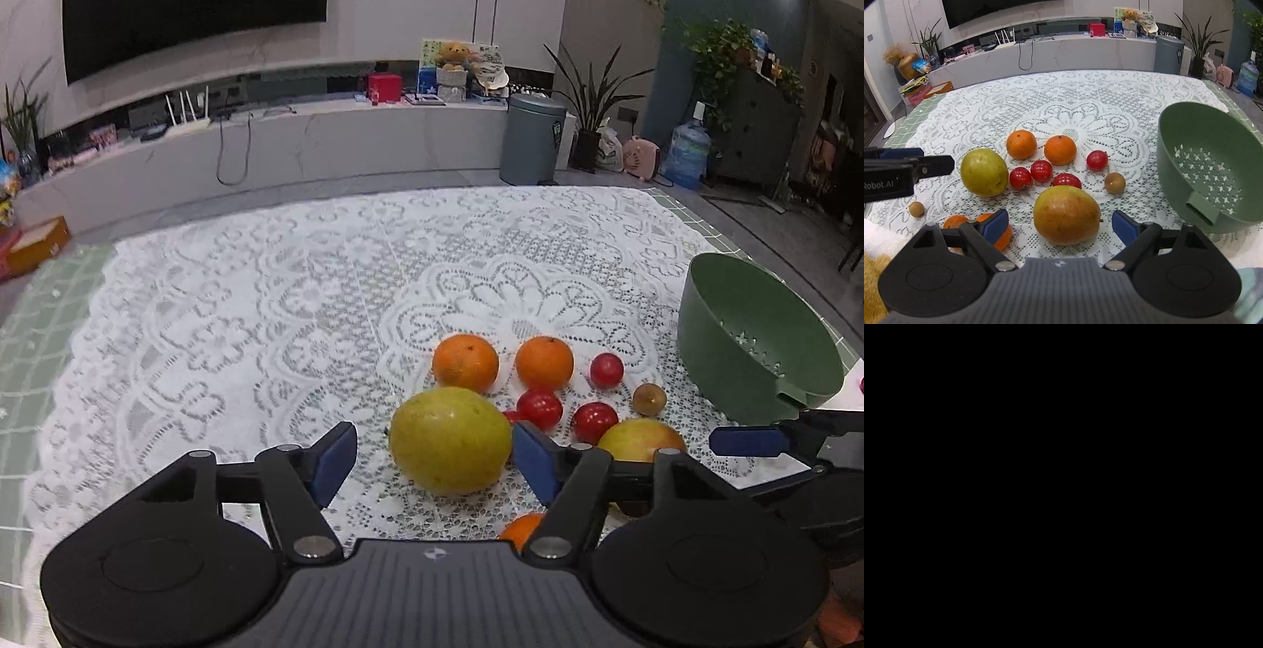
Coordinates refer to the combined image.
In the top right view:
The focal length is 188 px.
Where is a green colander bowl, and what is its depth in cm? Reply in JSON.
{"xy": [1213, 169], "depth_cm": 23.2}
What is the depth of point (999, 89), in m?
0.49
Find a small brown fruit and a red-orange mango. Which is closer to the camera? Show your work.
Small brown fruit: pixel (1114, 183), depth ≈ 21.8 cm
Red-orange mango: pixel (1066, 214), depth ≈ 16.3 cm
Depths: 16.3 < 21.8
Closer: red-orange mango
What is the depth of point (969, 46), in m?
1.57
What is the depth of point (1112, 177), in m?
0.22
